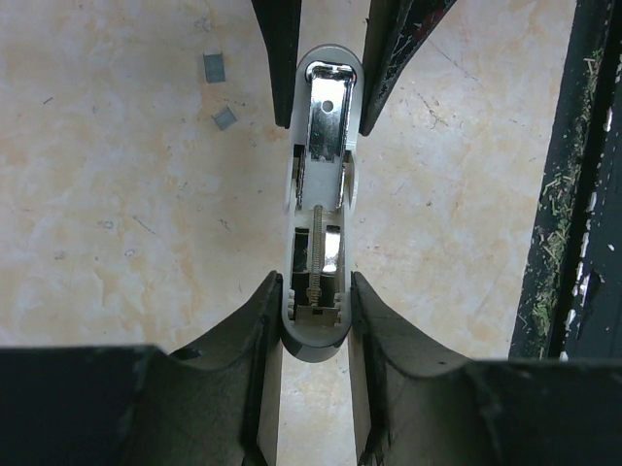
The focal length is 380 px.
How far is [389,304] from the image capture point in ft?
0.929

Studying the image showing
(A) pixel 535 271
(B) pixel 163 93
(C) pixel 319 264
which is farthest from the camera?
(A) pixel 535 271

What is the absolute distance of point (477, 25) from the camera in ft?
0.911

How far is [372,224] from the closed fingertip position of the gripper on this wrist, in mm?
138

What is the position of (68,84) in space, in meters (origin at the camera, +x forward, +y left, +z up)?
(0.255, 0.168, 0.101)

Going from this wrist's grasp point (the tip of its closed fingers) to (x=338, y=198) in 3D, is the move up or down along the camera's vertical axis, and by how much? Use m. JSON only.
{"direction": "up", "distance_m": 0.033}

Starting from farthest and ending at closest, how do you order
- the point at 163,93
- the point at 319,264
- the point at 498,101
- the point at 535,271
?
the point at 535,271 > the point at 498,101 > the point at 163,93 > the point at 319,264

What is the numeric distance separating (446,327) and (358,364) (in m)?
0.202

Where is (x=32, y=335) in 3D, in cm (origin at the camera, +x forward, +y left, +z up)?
(26.1, 19.7, -7.1)

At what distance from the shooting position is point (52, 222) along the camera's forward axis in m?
0.258

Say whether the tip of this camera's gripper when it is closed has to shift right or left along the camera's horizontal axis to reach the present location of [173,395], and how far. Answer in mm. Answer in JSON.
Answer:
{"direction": "left", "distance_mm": 18}

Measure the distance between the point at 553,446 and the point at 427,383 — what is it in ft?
0.055

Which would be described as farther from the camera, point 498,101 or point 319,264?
point 498,101

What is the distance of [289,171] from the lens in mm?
145

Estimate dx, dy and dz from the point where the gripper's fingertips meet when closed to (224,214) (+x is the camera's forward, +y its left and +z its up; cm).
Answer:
(11.9, 6.5, 3.3)

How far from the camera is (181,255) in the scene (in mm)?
267

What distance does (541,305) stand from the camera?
30.9 cm

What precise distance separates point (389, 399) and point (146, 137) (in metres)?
0.255

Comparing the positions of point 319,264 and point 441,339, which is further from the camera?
point 441,339

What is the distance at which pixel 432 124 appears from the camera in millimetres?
279

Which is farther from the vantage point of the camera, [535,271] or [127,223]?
[535,271]

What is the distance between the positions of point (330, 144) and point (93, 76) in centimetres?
20.6

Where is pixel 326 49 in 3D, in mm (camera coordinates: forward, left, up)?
(142, -4, 69)

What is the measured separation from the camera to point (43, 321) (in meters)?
0.261

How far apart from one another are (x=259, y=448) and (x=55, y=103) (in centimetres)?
27.3

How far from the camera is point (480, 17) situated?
0.911ft

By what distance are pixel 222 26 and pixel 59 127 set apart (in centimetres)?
13.1
